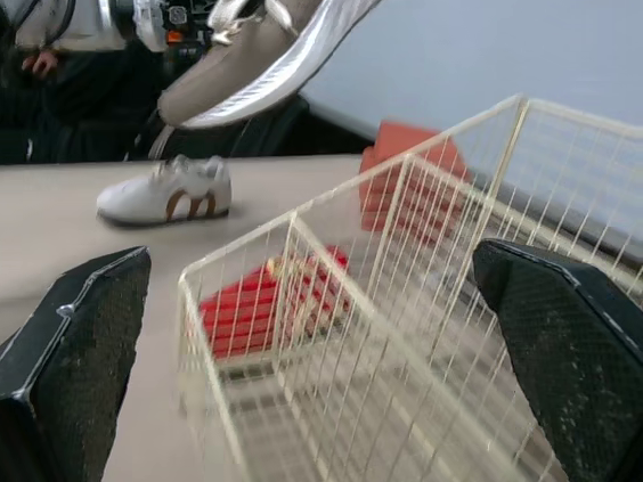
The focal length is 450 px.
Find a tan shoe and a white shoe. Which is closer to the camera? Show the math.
Tan shoe: pixel (294, 31), depth ~ 29.8 cm
White shoe: pixel (182, 190), depth ~ 49.8 cm
Comparison: 29.8 < 49.8
Answer: tan shoe
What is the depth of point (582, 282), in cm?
7.1
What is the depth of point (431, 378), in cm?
15.9
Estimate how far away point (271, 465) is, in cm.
25.6
